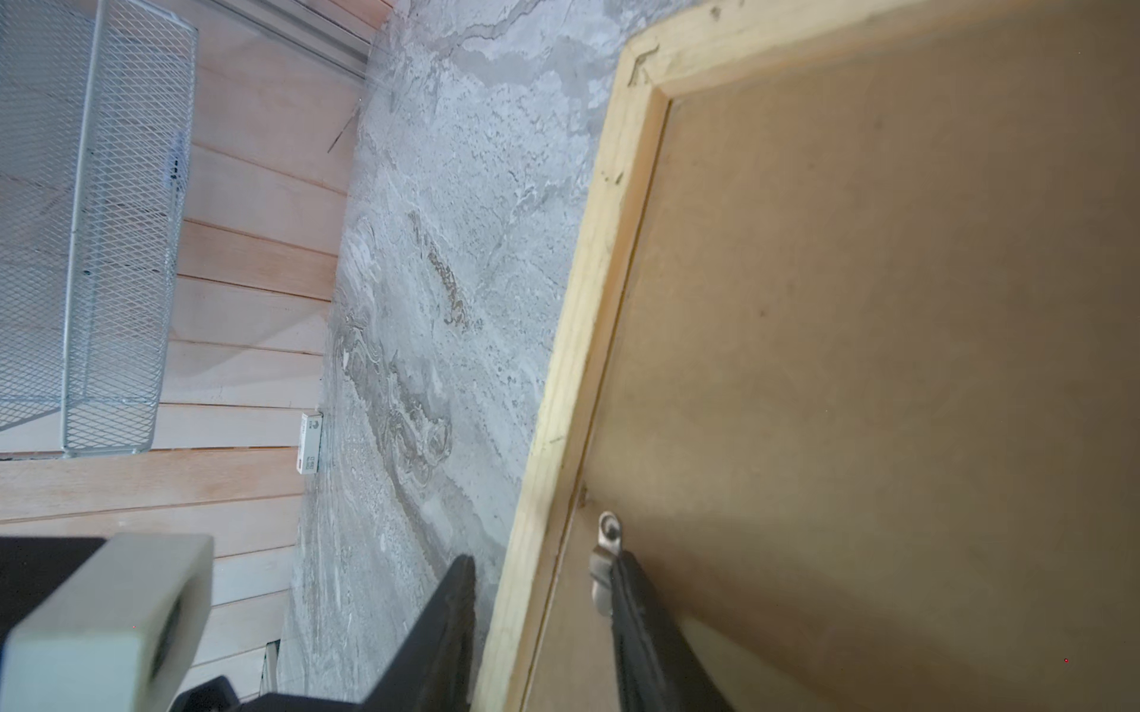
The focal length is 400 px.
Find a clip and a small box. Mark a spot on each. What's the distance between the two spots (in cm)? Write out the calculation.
Clip: at (607, 530), depth ≈ 10.4 cm
Small box: at (309, 444), depth ≈ 41.4 cm
Gap across the image ≈ 26.3 cm
Depth gap = 41.4 - 10.4 = 31.0 cm
Straight-line distance = sqrt(gap across the image^2 + depth gap^2) = sqrt(26.3^2 + 31.0^2) = 40.7 cm
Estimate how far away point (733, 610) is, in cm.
7.8
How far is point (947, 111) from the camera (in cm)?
6.1
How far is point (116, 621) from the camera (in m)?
0.079
